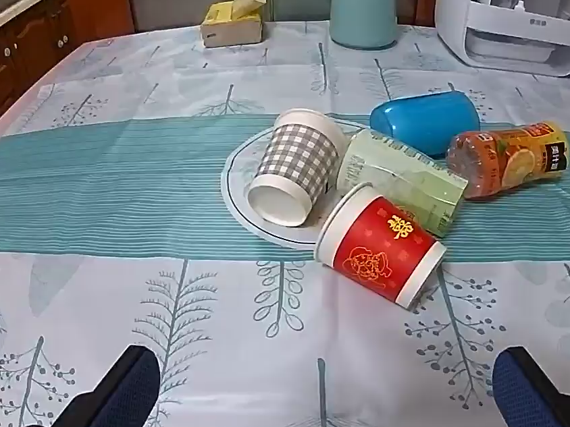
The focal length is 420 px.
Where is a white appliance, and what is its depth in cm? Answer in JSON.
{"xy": [520, 1], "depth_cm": 51.6}
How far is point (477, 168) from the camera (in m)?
0.352
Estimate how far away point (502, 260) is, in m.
0.336
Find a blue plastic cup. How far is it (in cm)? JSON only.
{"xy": [425, 123], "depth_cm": 39.2}
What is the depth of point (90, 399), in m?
0.082
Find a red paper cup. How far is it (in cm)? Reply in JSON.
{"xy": [381, 245], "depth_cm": 27.6}
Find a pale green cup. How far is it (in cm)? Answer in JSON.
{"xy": [402, 178], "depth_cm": 32.8}
